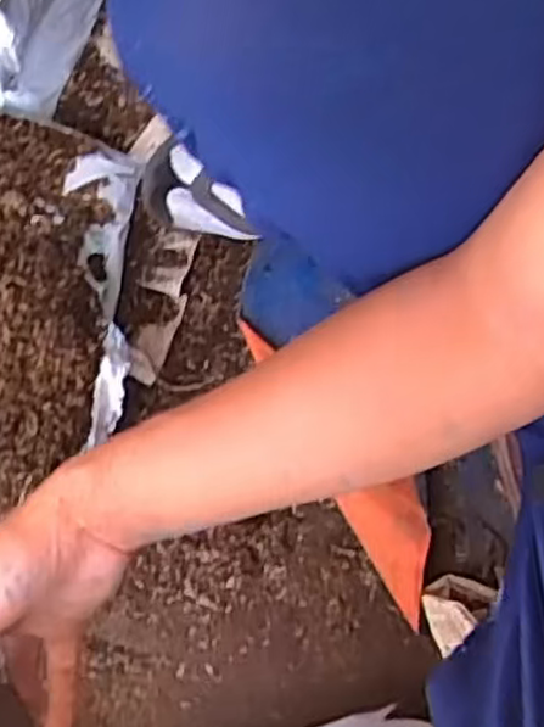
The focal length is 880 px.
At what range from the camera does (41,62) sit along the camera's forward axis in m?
0.795

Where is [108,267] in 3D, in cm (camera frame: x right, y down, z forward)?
(-14.3, -8.5, 76.7)

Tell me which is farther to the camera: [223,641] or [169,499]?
[223,641]

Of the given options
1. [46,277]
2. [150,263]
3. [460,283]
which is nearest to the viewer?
[460,283]

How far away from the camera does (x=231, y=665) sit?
0.766 metres

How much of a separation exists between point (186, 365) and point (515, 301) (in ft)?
1.444

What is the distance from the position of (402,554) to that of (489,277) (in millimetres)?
393

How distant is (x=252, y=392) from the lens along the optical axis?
451 millimetres

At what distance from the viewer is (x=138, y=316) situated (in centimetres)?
77.7

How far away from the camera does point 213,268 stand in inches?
31.86

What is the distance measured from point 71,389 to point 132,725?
11.03 inches

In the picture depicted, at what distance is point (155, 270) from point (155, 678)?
344 mm

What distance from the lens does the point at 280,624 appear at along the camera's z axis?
0.769 metres

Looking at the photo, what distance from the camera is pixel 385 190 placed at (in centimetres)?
41.3

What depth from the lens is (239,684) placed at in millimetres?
764

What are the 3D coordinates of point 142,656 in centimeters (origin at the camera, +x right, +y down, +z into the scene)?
(-10.7, 24.1, 76.4)

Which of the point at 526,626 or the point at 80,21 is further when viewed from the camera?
the point at 80,21

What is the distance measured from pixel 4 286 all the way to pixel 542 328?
434 mm

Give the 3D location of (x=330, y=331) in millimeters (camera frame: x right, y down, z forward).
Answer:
(29, -16, 445)

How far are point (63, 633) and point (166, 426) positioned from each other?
139 millimetres

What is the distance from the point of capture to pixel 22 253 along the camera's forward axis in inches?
27.59

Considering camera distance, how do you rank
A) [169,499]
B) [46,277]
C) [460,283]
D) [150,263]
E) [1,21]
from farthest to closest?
[150,263] → [46,277] → [1,21] → [169,499] → [460,283]

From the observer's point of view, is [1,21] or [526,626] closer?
[526,626]
